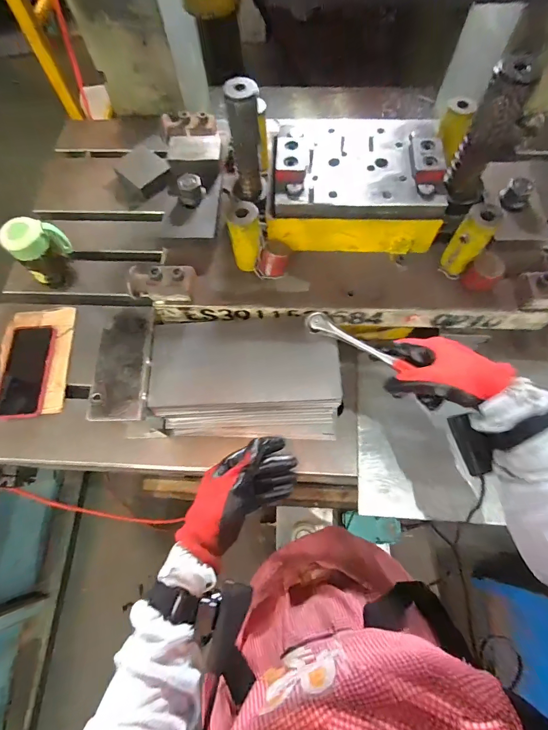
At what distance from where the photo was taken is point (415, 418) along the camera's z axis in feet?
1.887

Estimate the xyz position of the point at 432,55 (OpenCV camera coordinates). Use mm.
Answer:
(745, -1455, 1684)

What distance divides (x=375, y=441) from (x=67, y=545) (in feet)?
4.403

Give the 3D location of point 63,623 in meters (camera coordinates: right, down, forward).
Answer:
(-0.833, 1.026, 1.421)

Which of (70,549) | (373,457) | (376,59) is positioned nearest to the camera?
(373,457)

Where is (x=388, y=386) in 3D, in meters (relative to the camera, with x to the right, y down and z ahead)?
(0.137, 0.025, 0.430)

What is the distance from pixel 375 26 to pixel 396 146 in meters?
1.931

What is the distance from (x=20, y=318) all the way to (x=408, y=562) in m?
1.341

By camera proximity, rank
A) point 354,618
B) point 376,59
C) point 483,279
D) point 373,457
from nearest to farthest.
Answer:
1. point 354,618
2. point 483,279
3. point 373,457
4. point 376,59

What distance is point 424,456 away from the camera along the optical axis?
560 millimetres

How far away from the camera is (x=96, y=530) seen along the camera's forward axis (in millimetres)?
1573

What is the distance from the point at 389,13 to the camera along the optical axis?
5.625ft

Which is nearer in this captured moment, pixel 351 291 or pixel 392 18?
pixel 351 291

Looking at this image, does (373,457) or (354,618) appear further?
(373,457)

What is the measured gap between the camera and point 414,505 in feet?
1.763

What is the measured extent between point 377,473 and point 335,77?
2399 millimetres

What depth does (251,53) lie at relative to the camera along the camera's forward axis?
85.96 inches

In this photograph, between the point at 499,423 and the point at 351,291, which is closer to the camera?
the point at 499,423

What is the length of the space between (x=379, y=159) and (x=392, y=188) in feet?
0.186

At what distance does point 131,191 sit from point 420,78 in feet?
6.108

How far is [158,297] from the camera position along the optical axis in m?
0.512

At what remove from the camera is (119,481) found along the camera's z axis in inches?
63.78

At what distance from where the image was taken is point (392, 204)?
46.3 cm
